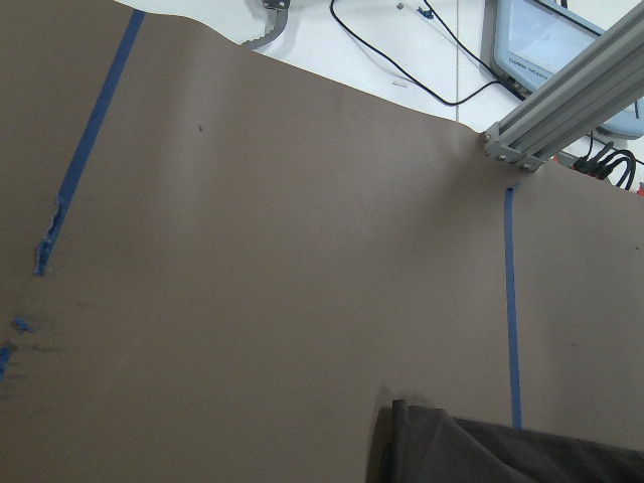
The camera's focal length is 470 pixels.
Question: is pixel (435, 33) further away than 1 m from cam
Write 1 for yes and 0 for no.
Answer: 0

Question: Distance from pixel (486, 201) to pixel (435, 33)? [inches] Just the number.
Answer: 14.3

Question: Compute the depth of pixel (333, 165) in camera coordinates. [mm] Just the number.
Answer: 436

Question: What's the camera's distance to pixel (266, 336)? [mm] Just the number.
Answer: 358

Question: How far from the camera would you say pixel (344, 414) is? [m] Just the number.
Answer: 0.358

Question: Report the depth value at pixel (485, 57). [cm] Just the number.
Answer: 74.0

